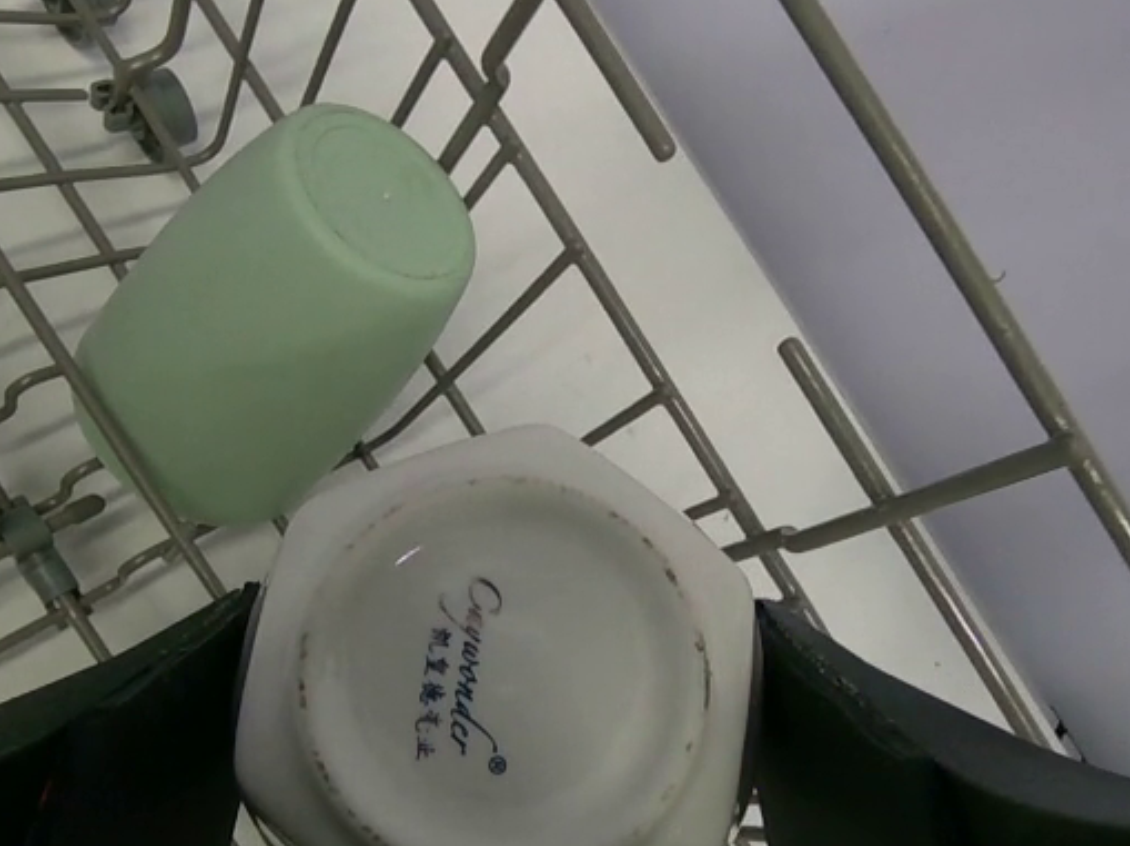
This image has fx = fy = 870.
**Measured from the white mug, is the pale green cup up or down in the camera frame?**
up

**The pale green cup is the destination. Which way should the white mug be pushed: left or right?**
left

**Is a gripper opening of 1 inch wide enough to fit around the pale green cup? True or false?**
false

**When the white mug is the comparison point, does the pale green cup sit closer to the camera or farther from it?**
farther

